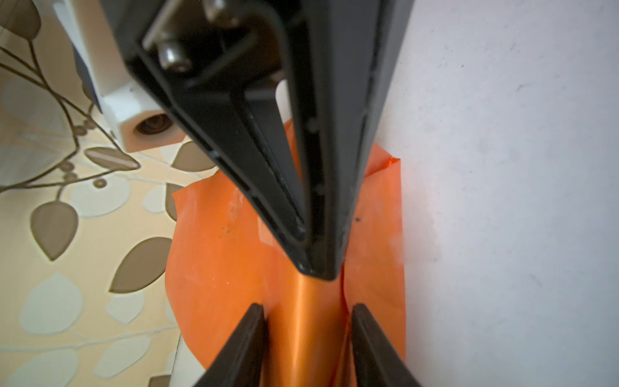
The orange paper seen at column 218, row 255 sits 0.15 metres from the camera.
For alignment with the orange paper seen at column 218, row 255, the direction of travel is left.
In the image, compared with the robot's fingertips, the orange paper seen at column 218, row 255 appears higher.
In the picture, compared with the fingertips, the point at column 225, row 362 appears lower.
